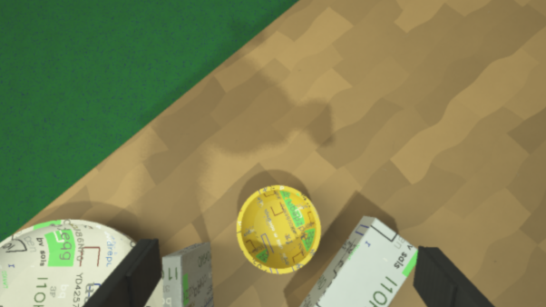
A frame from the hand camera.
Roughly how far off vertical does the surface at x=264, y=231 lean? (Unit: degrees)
90
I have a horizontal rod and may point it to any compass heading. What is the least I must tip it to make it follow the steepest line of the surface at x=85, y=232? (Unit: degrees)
34
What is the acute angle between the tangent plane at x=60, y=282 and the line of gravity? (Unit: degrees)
90
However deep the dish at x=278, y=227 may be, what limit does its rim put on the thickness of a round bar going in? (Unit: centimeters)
5.9
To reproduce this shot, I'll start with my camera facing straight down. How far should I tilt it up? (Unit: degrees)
11
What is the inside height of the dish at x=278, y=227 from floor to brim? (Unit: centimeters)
2.3
